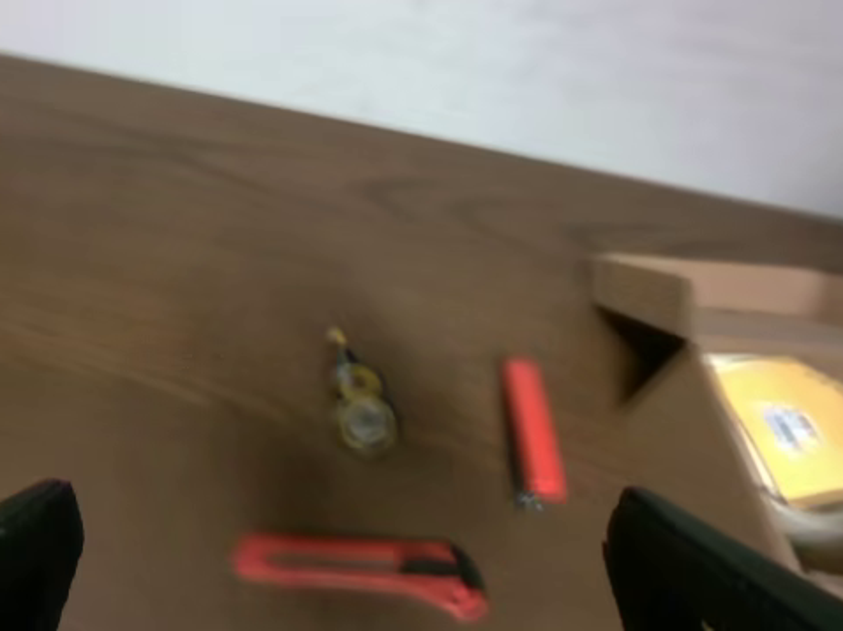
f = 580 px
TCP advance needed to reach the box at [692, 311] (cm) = 24.3
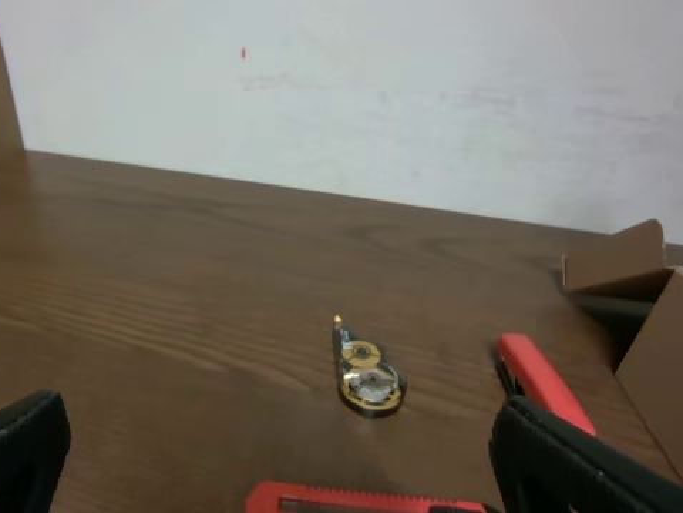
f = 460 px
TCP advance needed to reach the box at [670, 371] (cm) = 16.6
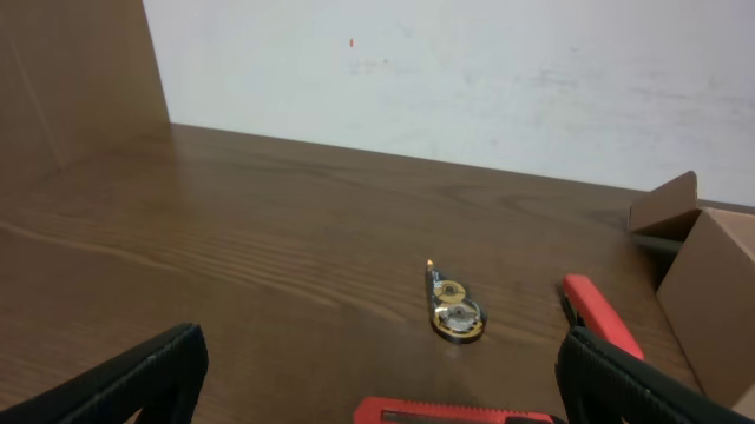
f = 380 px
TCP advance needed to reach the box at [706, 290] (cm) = 17.3
